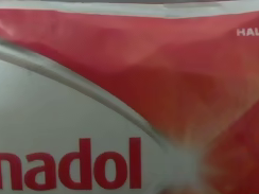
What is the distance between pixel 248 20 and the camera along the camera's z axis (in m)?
0.059

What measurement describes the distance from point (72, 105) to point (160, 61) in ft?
0.055

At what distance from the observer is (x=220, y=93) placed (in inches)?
2.35

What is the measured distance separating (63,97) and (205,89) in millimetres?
24

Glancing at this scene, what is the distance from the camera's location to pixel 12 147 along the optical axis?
2.40 inches

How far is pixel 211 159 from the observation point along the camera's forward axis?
62 mm

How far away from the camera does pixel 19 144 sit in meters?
0.061

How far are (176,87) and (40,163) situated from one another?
27 mm

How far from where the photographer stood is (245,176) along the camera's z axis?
6.3cm

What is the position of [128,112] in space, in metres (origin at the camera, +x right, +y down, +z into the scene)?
(0.000, 0.003, 0.060)

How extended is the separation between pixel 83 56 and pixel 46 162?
0.020m

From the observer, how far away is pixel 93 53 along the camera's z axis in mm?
58

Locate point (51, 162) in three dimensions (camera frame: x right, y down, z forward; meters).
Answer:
(-0.014, 0.011, 0.061)

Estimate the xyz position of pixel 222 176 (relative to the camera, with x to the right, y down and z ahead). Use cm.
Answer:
(1.7, 1.4, 6.2)

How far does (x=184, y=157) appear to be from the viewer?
61 mm

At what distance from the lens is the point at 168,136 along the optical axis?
0.199 ft
